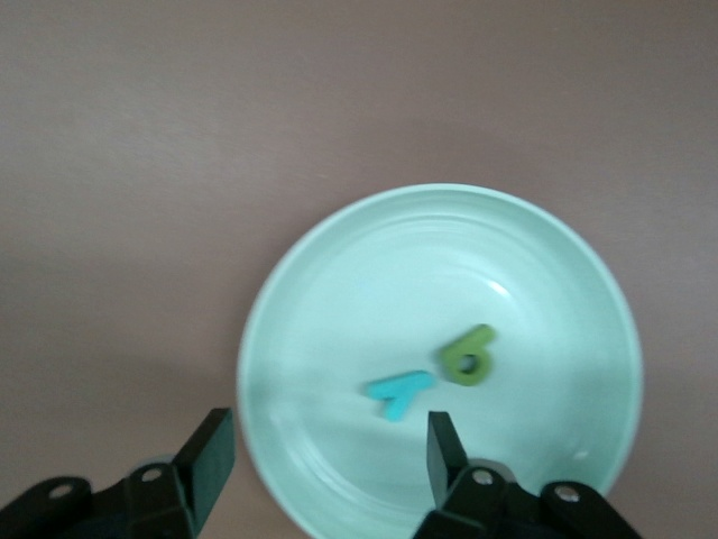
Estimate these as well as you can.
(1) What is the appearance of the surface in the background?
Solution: Plain and brownish
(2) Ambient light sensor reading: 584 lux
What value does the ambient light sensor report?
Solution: 584 lux
(3) Which one is deeper in the image, the surface at (x=518, y=510) or the green plate located at (x=337, y=258)?
Solution: green plate located at (x=337, y=258)
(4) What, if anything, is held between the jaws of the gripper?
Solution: Nothing
(5) Work out how far the surface at (x=622, y=18) is from the camera's viewpoint. (in centimeters) Digits only.
Solution: 23.2
(6) From this vantage point, how far off is the surface at (x=175, y=275)? (in centimeters) Digits only.
Solution: 23.8
(7) how far away is the point located at (x=468, y=354) from the camera in this shot
(in centimeters) Digits only.
Solution: 23.1
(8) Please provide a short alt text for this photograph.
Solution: Two small blue and green character-shaped pieces lie on a pale mint plate near a black gripper.
